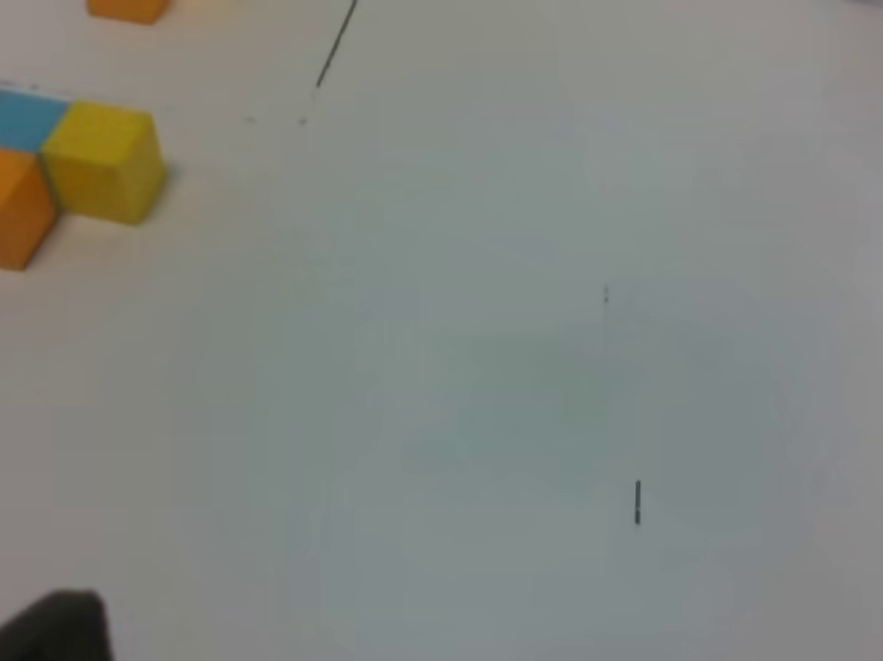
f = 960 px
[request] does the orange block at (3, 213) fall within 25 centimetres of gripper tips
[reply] No.
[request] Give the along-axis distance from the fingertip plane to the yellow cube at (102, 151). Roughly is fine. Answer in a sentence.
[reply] Ignoring sideways offset, the yellow cube at (102, 151) is ahead of the fingertips along the gripper's pointing direction by 39 centimetres.
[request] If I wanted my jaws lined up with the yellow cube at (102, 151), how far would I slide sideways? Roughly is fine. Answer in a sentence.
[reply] The off-center distance of the yellow cube at (102, 151) from the gripper centerline is 17 centimetres left.
